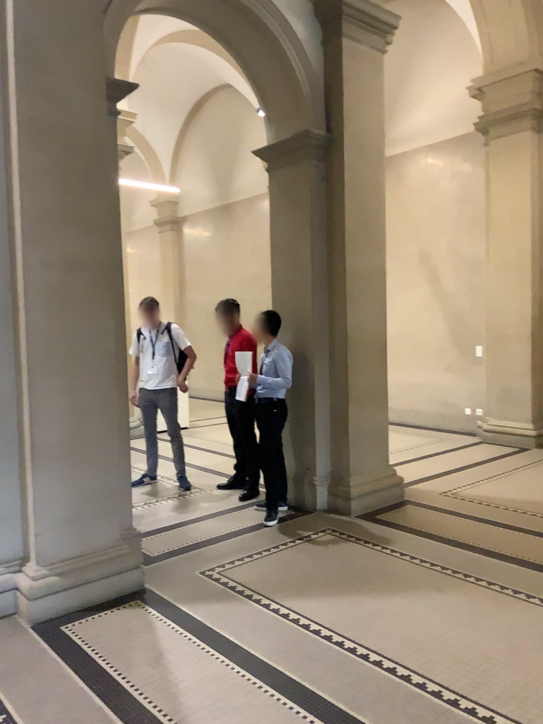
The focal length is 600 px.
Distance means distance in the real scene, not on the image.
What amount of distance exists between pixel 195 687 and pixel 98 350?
6.26 ft

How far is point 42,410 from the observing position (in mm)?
3430

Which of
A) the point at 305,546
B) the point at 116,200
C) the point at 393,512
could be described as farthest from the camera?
the point at 393,512

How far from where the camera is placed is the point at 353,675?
106 inches

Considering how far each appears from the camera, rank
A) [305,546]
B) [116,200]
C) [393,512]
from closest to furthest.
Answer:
[116,200] → [305,546] → [393,512]

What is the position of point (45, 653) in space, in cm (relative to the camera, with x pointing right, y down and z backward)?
(-110, 146, -294)

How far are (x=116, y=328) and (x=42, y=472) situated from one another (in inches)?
37.3

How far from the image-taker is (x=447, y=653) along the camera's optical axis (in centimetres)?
284

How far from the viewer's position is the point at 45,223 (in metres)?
3.39

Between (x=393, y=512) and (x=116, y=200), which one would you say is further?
(x=393, y=512)

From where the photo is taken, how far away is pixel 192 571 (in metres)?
3.83

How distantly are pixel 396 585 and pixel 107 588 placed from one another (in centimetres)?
171

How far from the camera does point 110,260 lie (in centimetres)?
367

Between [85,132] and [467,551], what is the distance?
11.8 feet

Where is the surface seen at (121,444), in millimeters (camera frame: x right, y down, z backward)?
(-924, 559, -3732)

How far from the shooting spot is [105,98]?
360 centimetres

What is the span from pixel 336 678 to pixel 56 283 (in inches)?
98.8

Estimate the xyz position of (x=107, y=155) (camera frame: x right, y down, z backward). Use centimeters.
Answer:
(-98, -119, -361)

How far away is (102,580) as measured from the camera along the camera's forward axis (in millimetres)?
3531

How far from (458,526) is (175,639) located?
2.37m

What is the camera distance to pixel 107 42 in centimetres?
357
